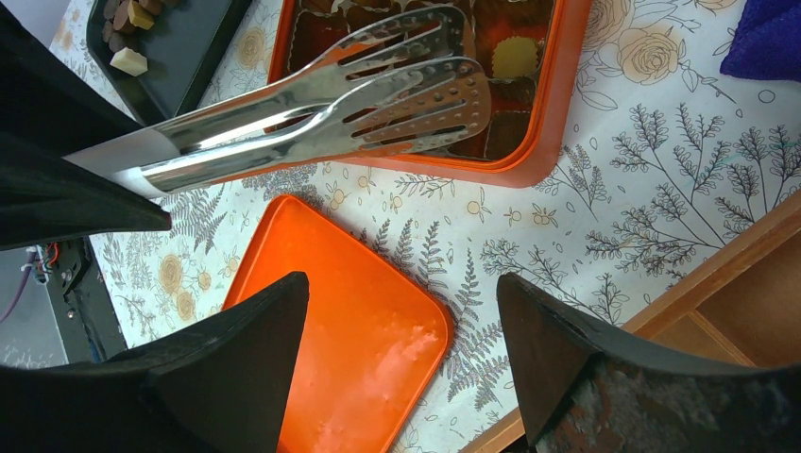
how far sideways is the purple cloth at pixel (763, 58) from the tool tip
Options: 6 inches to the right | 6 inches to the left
6 inches to the right

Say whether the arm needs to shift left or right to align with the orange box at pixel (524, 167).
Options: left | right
right

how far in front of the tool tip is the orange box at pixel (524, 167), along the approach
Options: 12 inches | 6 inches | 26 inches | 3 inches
3 inches

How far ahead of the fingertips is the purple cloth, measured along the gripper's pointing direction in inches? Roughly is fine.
3 inches

